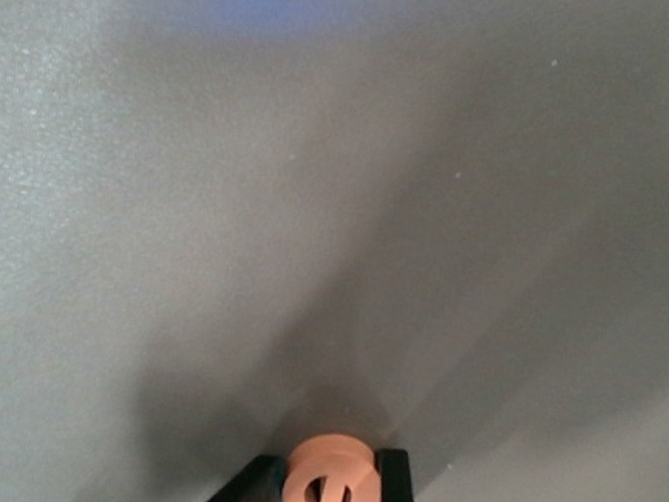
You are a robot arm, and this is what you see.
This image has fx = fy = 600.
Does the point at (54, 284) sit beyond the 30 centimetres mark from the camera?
no
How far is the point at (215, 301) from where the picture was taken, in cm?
14.0 centimetres
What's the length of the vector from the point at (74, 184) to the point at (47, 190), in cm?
0.6 centimetres
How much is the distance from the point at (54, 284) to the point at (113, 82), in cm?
4.6 centimetres
